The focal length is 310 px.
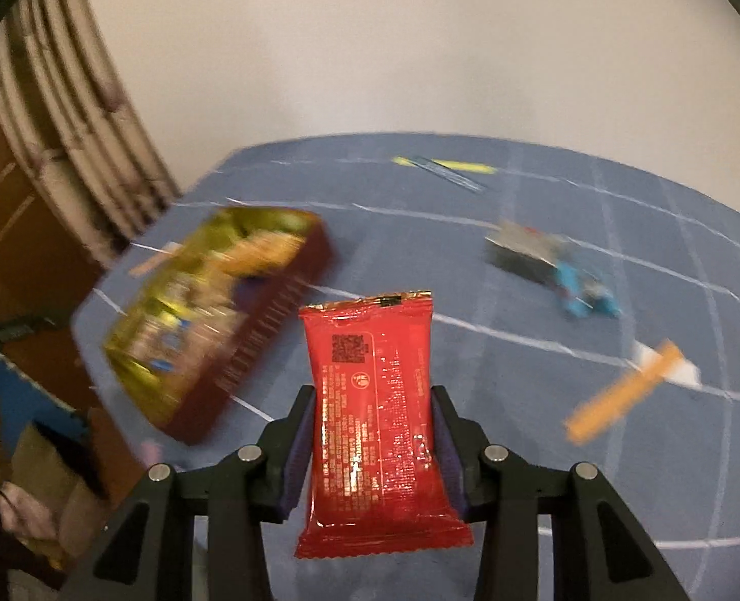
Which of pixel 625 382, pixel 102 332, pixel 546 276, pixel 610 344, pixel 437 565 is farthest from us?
pixel 102 332

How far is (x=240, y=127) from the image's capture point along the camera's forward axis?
2.104ft

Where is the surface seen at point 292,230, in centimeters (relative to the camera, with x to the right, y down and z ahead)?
(-8.3, -7.6, 32.5)

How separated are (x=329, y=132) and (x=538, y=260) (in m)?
0.51

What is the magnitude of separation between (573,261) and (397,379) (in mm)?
232

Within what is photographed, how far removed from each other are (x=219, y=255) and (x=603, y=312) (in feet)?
1.31

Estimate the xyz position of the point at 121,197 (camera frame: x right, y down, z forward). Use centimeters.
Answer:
(-87.5, -37.5, 80.4)

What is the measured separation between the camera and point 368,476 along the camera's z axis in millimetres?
89

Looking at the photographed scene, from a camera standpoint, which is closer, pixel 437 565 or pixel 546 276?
pixel 437 565

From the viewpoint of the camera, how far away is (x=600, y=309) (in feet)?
0.66

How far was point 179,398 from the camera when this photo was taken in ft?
0.61

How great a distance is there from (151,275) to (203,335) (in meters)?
0.25

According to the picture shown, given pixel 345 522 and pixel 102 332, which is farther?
pixel 102 332

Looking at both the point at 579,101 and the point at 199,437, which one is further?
the point at 579,101

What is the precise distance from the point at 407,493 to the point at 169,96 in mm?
1040

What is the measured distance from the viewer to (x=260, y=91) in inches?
21.07

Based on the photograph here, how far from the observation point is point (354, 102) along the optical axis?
1.605ft

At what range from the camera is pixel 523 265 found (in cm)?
23.8

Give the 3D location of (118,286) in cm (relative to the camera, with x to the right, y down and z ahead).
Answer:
(-44.1, -3.0, 42.0)

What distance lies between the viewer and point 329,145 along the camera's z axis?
52.5cm

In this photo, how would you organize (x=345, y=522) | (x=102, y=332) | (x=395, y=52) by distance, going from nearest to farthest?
1. (x=345, y=522)
2. (x=102, y=332)
3. (x=395, y=52)

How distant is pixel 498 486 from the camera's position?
0.199ft

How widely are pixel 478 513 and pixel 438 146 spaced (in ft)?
1.58
